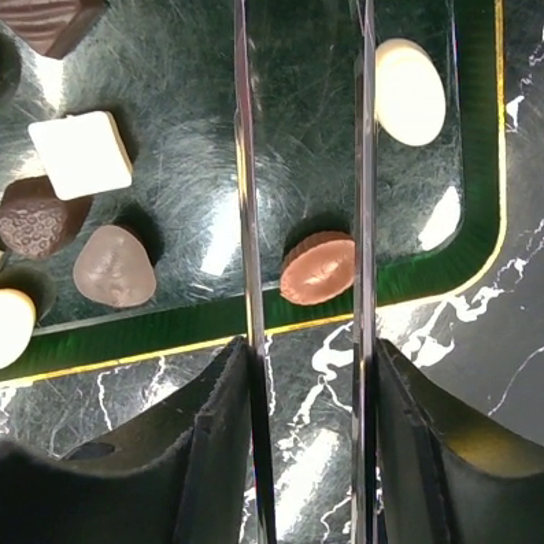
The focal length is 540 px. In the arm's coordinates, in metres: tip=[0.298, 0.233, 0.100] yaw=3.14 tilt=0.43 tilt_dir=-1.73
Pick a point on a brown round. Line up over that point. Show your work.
Brown round: pixel (319, 265)
Where the gripper would land: (300, 255)
Error right in the image: about 0.007 m
Error up in the image: about -0.005 m
Image right, in the arm's axes = (cos(yaw), sin(yaw)) = (cos(3.14), sin(3.14)) = (-1.000, 0.002)
Image up, in the arm's axes = (-sin(yaw), cos(yaw)) = (-0.002, -1.000)
Move = error right * image right + error up * image up = 0.007 * (-1.000, 0.002) + (-0.005) * (-0.002, -1.000) = (-0.007, 0.005) m
Goal = tip + move = (0.298, 0.233) + (-0.007, 0.005) = (0.291, 0.238) m
Length of the move = sqrt((-0.007)^2 + 0.005^2) = 0.009 m
Lined up already (within 0.02 m)? 0.009 < 0.02, so yes
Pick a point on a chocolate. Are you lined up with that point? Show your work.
Chocolate: pixel (36, 224)
Where the gripper would land: (300, 255)
Error right in the image: about -0.098 m
Error up in the image: about 0.017 m
Image right, in the arm's axes = (cos(yaw), sin(yaw)) = (cos(3.14), sin(3.14)) = (-1.000, 0.002)
Image up, in the arm's axes = (-sin(yaw), cos(yaw)) = (-0.002, -1.000)
Move = error right * image right + error up * image up = -0.098 * (-1.000, 0.002) + 0.017 * (-0.002, -1.000) = (0.098, -0.017) m
Goal = tip + move = (0.298, 0.233) + (0.098, -0.017) = (0.396, 0.216) m
Length of the move = sqrt(0.098^2 + (-0.017)^2) = 0.099 m
Lined up (within 0.02 m)? 0.099 >= 0.02, so no
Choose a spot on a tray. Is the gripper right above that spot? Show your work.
Tray: pixel (155, 62)
Where the gripper would land: (300, 255)
Error right in the image: about -0.050 m
Error up in the image: about 0.071 m
Image right, in the arm's axes = (cos(yaw), sin(yaw)) = (cos(3.14), sin(3.14)) = (-1.000, 0.002)
Image up, in the arm's axes = (-sin(yaw), cos(yaw)) = (-0.002, -1.000)
Move = error right * image right + error up * image up = -0.050 * (-1.000, 0.002) + 0.071 * (-0.002, -1.000) = (0.050, -0.071) m
Goal = tip + move = (0.298, 0.233) + (0.050, -0.071) = (0.348, 0.162) m
Length of the move = sqrt(0.050^2 + (-0.071)^2) = 0.087 m
Lined up (within 0.02 m)? 0.087 >= 0.02, so no
